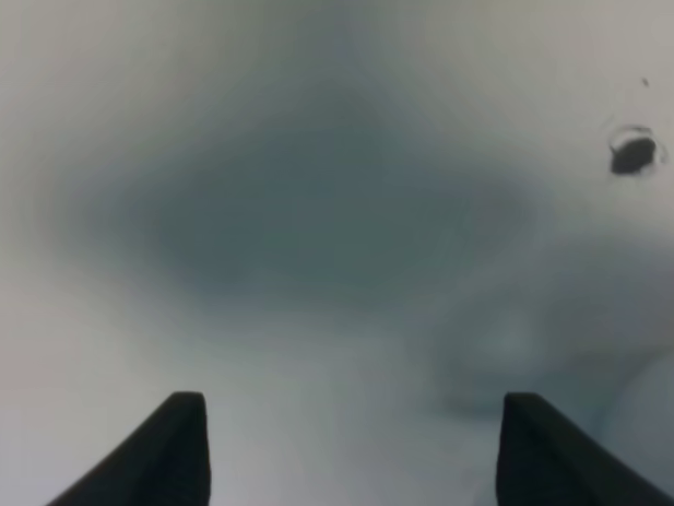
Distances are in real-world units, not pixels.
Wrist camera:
distance between the spot at pixel (390, 272) and the spot at pixel (80, 344): 10 cm.
distance between the spot at pixel (432, 444) and the spot at pixel (368, 195): 7 cm.
distance between the spot at pixel (492, 192) and the spot at pixel (56, 305): 13 cm.
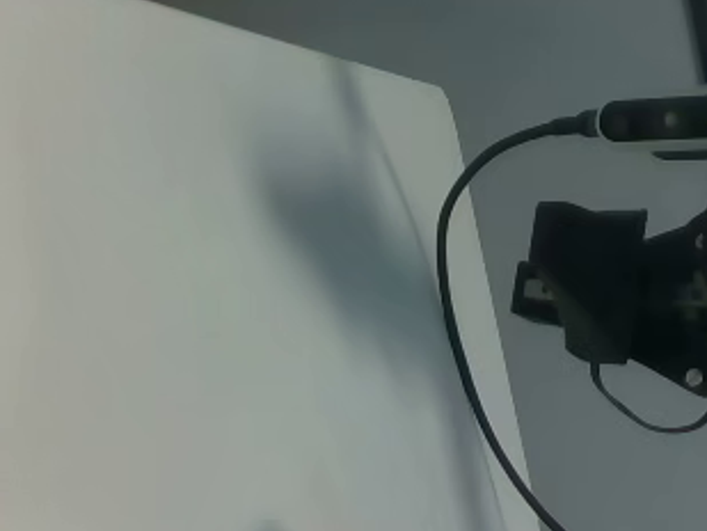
distance between the spot at pixel (403, 502) and the spot at pixel (5, 252): 28 cm.
distance between the spot at pixel (161, 97) and the spot at pixel (614, 445): 97 cm.
distance between the spot at pixel (554, 62) and the spot at pixel (607, 490): 41 cm.
